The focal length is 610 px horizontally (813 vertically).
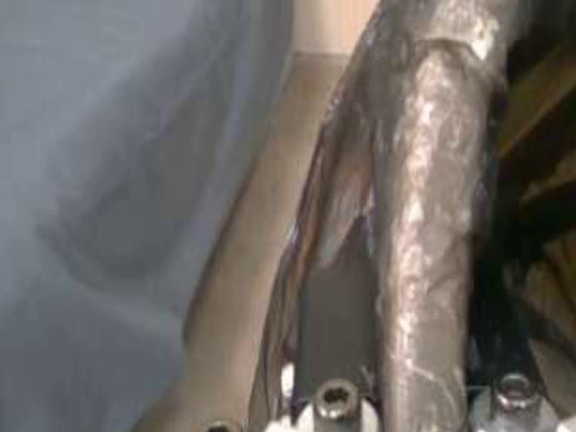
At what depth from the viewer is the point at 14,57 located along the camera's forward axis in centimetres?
64.3

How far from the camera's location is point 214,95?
0.718 meters

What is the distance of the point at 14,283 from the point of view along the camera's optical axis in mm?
452

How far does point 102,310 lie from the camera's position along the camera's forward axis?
0.501 meters

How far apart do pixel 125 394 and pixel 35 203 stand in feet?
0.458

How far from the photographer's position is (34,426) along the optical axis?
18.68 inches

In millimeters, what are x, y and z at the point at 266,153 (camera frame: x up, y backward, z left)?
(76, -1018, 33)

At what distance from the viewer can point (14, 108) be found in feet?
1.877

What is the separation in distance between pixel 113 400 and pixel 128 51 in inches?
10.28

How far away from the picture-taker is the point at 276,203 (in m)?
0.936

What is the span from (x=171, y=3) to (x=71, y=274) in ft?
0.997

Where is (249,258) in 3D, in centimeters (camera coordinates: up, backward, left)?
(-4.4, -86.6, 5.2)

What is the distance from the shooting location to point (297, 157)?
1004 millimetres

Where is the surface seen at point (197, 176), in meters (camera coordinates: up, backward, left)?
(0.032, -0.676, 0.096)

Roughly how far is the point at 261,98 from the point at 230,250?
16.5 centimetres

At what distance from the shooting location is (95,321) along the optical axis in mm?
496
